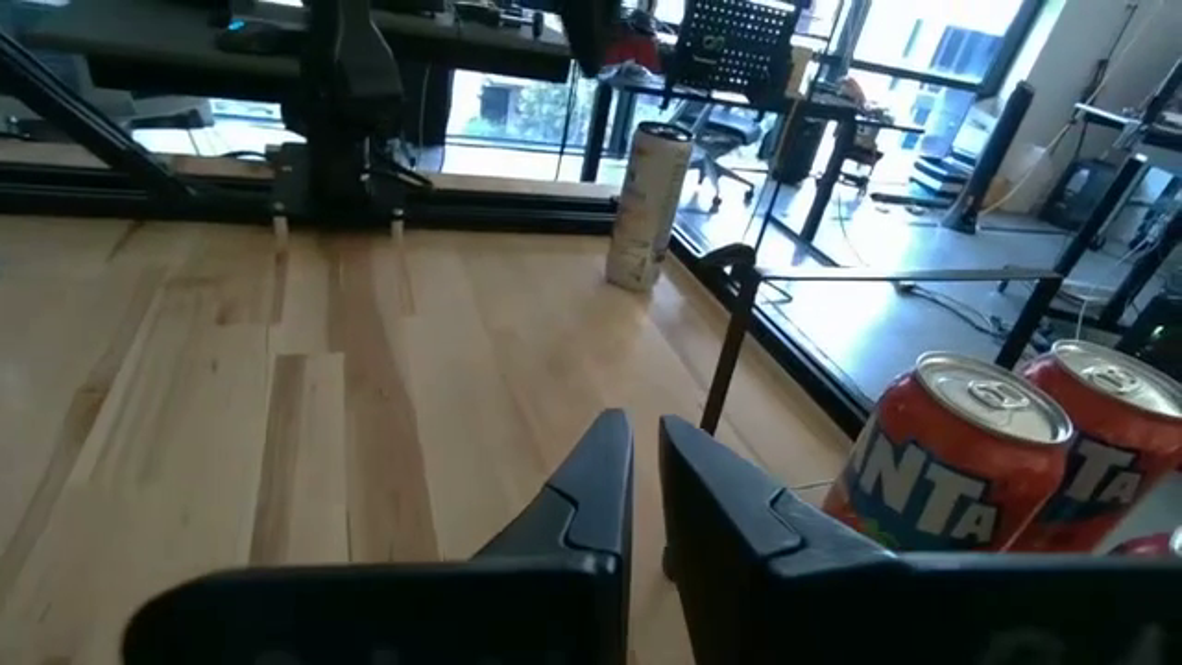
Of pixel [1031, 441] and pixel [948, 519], pixel [1031, 441] is higher.
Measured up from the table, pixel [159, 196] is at 1.9 cm.
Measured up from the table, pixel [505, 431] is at 0.0 cm.
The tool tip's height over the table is 20.9 cm.
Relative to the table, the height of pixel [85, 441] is 0.0 cm.
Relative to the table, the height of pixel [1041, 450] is 16.8 cm.
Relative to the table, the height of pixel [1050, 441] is 17.2 cm.
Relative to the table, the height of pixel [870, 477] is 12.9 cm.
